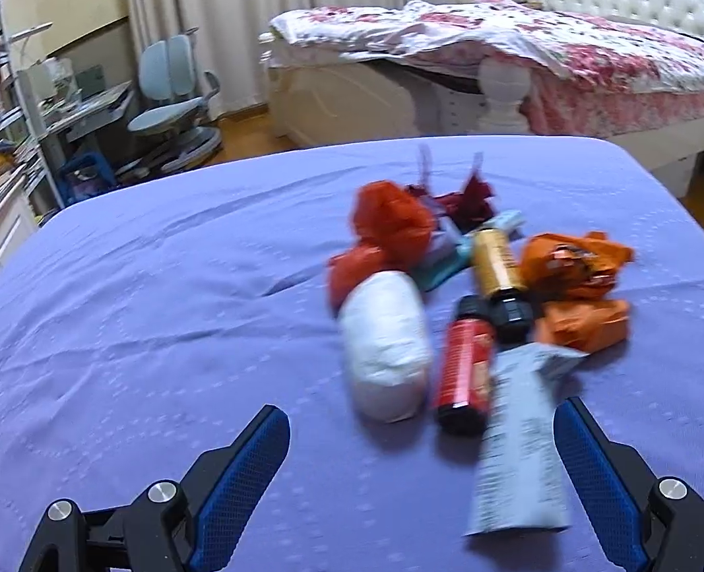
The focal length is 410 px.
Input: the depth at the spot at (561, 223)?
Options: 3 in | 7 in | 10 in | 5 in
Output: 10 in
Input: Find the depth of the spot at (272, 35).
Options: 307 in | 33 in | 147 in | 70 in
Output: 70 in
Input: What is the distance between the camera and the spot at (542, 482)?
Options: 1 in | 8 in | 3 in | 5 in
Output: 5 in
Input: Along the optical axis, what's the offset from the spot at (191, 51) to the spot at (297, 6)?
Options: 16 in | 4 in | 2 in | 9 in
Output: 16 in
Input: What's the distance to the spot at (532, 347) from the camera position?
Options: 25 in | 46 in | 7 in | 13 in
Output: 7 in
